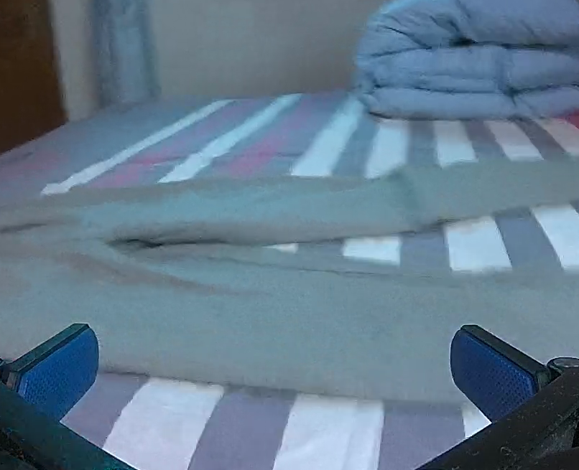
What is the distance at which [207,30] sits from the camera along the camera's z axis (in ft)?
6.453

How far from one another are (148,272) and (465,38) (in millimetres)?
805

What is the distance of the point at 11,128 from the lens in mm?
2284

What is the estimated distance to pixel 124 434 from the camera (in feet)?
1.050

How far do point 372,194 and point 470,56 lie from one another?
0.491 metres

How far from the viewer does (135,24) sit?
1915 mm

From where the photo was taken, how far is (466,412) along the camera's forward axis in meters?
0.319

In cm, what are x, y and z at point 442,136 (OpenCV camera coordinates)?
(28.6, -18.1, 97.0)

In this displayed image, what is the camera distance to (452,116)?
3.458 ft

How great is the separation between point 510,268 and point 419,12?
716 millimetres

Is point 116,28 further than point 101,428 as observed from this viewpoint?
Yes

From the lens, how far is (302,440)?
0.313m

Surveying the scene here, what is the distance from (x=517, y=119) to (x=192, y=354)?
35.13 inches

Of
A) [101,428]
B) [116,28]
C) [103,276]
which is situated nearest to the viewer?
[101,428]

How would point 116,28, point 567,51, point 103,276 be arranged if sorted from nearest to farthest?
point 103,276
point 567,51
point 116,28

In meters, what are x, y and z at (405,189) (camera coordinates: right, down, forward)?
(0.158, -0.062, 0.725)

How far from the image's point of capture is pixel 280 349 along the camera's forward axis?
1.329 feet

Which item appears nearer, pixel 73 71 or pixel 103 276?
pixel 103 276

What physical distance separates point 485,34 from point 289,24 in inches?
42.56

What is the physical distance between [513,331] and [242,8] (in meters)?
1.826

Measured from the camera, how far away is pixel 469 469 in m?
0.063

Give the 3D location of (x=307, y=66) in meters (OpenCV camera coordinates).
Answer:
(0.067, -0.625, 1.939)
